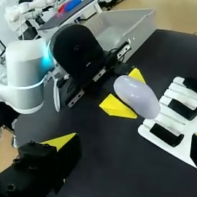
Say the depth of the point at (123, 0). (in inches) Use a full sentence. The z-distance from the camera to the point at (123, 0) is 131.3 in.
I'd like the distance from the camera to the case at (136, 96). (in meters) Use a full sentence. The case at (136, 96) has a depth from the camera of 0.142 m.
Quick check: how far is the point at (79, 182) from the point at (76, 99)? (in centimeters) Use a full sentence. The distance separating the point at (79, 182) and the point at (76, 99) is roughly 20.3 cm.
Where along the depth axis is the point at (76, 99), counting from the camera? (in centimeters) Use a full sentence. From where the picture was taken, the point at (76, 99) is about 23.5 cm away.
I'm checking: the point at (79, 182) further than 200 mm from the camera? Yes.
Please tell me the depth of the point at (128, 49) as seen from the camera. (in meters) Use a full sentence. Measured from the camera, the point at (128, 49) is 0.238 m away.
